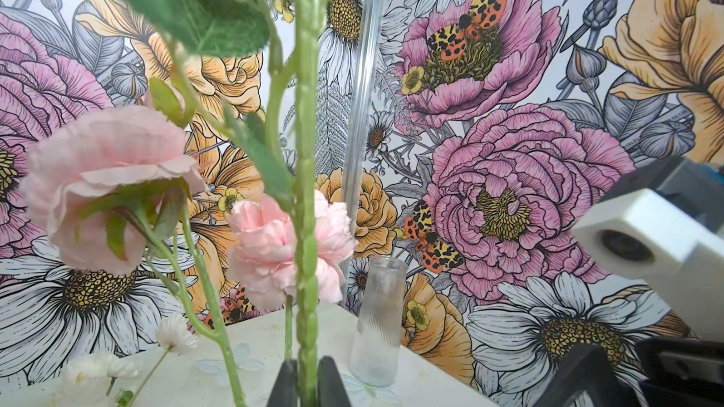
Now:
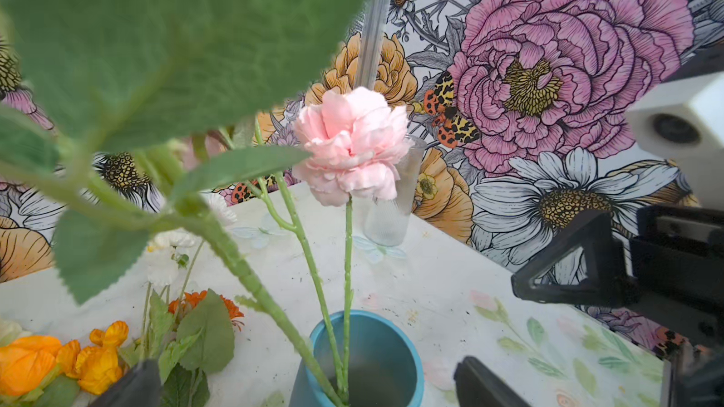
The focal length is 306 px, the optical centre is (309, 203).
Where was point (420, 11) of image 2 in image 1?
[392, 150]
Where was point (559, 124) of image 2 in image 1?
[538, 248]
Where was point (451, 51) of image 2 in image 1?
[424, 183]
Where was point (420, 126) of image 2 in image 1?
[403, 251]
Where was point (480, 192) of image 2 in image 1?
[474, 321]
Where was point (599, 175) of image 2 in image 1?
[595, 302]
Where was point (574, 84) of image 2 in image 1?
[542, 210]
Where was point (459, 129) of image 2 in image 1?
[442, 254]
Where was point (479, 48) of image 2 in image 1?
[448, 180]
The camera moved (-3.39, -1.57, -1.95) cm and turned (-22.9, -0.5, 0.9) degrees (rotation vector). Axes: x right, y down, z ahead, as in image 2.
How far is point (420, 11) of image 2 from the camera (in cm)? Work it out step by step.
In image 1: (392, 150)
Lens distortion: small, but non-square pixels can throw off triangulation
Depth ≈ 67.6 cm
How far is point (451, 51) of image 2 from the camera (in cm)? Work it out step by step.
In image 1: (424, 183)
Lens distortion: small, but non-square pixels can throw off triangulation
Depth ≈ 64.8 cm
